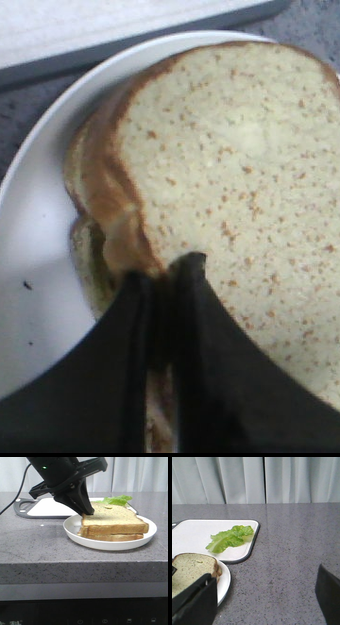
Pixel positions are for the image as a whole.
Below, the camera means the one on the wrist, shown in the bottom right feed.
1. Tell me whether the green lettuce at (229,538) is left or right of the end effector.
left
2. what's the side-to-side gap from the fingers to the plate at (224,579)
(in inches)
left: 3.4
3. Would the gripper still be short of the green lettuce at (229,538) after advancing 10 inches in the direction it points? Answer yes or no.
Yes
